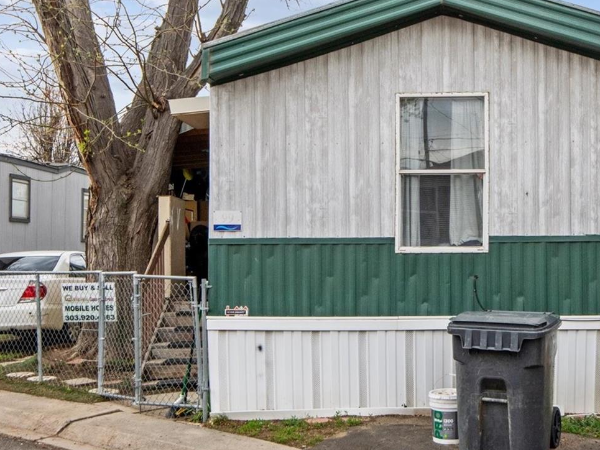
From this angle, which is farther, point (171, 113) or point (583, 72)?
point (171, 113)

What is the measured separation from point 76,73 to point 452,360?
240 inches

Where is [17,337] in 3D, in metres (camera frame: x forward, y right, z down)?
(12.20, -3.92, 1.56)

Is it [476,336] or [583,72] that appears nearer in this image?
[476,336]

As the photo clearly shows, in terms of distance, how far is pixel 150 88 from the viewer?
408 inches

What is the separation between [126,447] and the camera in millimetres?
7619

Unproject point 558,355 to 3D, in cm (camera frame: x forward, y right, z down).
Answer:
(778, 236, 120)

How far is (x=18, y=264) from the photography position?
44.0 ft

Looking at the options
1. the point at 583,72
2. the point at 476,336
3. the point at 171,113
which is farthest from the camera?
the point at 171,113

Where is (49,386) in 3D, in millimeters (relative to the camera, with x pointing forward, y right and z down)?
(9953, -2844, 1834)

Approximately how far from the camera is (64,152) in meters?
33.0

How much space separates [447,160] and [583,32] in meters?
1.67

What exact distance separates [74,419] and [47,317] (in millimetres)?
3727

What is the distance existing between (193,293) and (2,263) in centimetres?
652

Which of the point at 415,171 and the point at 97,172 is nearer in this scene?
the point at 415,171

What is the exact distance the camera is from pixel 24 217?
16.8 meters

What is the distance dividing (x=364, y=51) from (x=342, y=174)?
1181 mm

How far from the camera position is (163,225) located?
11.0 metres

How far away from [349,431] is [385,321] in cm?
106

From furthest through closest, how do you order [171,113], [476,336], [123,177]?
[123,177]
[171,113]
[476,336]

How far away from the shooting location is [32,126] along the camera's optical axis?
36.8 ft

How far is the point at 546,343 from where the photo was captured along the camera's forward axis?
21.8 ft

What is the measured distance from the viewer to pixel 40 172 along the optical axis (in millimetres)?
17268
